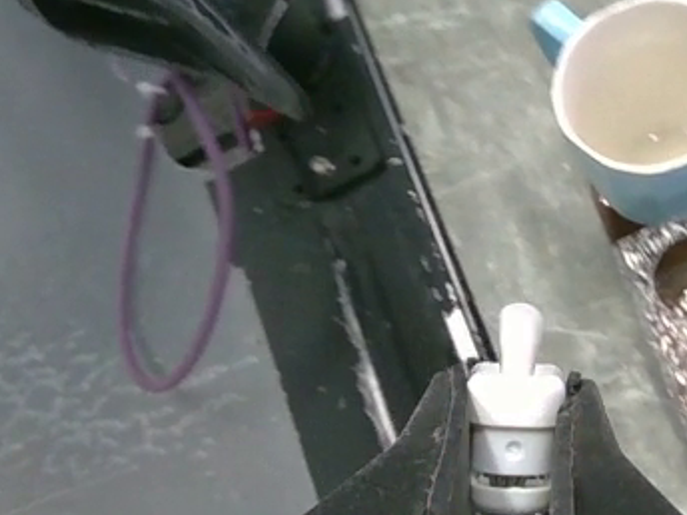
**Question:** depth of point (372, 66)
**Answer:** 57.3 centimeters

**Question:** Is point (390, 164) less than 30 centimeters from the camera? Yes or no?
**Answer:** no

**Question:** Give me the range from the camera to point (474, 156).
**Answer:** 52.9 centimeters

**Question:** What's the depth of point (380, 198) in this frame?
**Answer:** 54.5 centimeters

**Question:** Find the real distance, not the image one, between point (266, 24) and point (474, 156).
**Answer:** 14.0 centimeters

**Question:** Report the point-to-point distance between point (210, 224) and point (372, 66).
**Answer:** 14.5 centimeters

